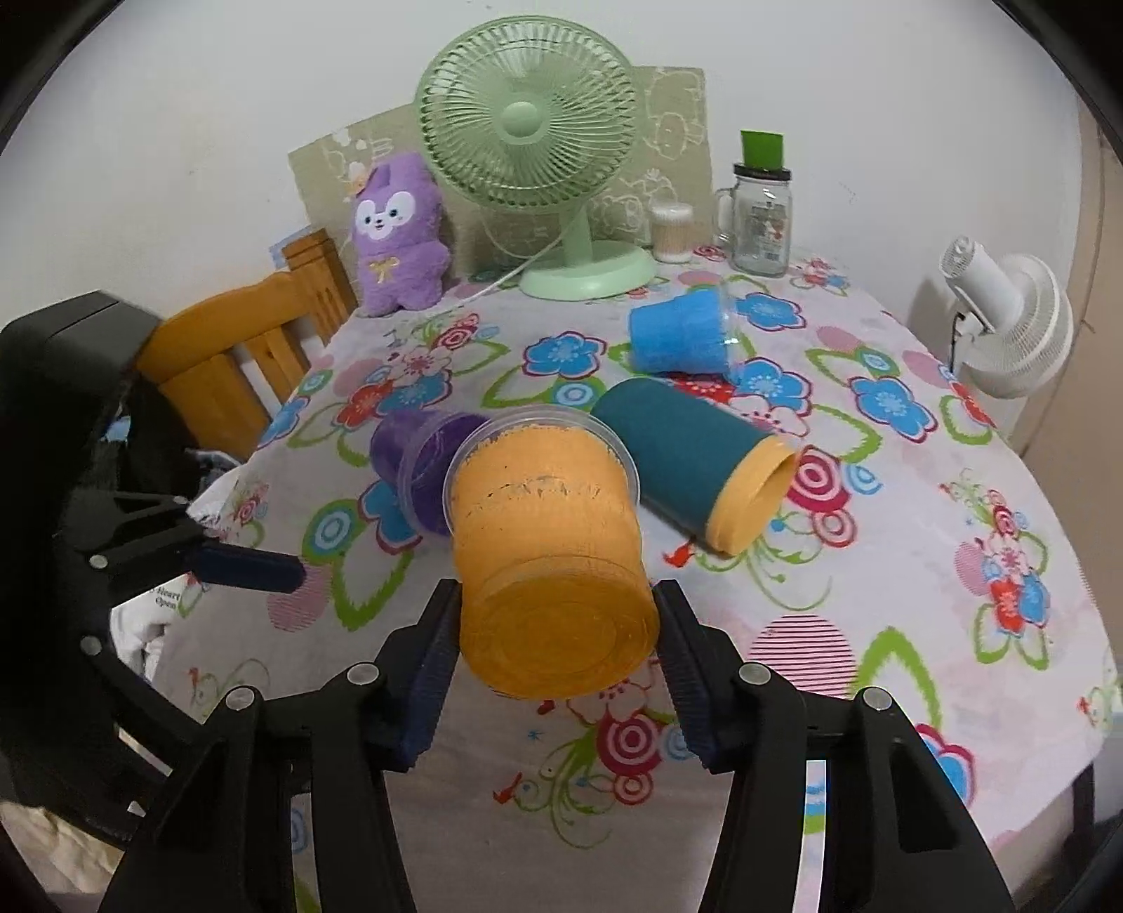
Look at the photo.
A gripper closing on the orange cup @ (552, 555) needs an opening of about 55mm.
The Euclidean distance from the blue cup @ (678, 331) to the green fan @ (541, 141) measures 218mm.
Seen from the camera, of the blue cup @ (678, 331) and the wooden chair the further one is the wooden chair.
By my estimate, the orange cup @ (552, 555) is 105mm from the camera.
